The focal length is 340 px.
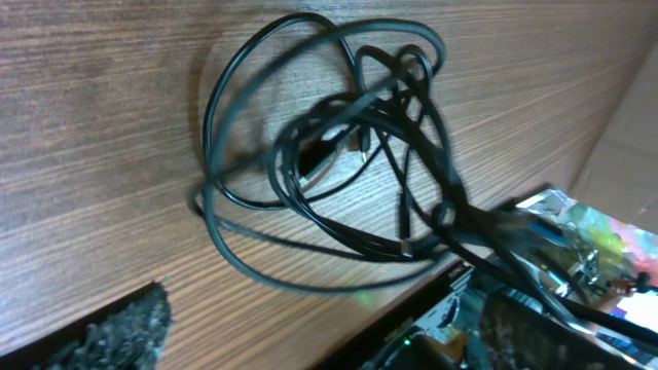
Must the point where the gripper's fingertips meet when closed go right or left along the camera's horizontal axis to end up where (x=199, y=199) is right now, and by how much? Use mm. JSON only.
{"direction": "left", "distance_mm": 62}

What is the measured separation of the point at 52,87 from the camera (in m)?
0.108

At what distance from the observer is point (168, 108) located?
0.436 feet

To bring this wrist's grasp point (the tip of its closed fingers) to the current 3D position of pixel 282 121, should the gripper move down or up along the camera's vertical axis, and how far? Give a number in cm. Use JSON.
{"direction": "up", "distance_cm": 6.6}

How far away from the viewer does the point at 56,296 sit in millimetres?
143

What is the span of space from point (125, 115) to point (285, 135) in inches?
2.86

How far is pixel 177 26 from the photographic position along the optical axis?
12.1 cm

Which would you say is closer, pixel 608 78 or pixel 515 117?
pixel 515 117

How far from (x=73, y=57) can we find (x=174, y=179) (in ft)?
0.193

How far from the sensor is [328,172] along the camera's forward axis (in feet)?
0.684

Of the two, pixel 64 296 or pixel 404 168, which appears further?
pixel 404 168

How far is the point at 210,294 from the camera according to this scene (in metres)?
0.199

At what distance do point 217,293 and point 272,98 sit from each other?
0.123 m

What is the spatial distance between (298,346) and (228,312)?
0.356 feet

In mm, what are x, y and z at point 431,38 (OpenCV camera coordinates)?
(63, -91, 204)

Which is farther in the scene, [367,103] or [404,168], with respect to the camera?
[404,168]

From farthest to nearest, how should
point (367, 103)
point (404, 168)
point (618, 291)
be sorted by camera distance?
point (618, 291), point (404, 168), point (367, 103)

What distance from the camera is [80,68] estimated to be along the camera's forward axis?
110 millimetres

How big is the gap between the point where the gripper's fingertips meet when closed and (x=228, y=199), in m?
0.097

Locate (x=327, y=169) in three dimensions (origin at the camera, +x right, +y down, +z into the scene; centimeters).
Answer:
(-0.1, -1.0, 20.6)

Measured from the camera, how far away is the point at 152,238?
0.157 m

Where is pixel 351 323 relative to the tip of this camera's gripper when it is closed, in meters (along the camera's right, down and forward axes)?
(0.023, 0.108, 0.248)

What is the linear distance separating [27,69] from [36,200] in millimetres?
48

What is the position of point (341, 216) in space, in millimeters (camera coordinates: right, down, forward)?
(9, 22, 240)

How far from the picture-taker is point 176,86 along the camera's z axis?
13.1cm

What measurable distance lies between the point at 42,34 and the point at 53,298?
0.109 m

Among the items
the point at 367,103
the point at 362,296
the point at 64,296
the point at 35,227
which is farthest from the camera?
the point at 362,296
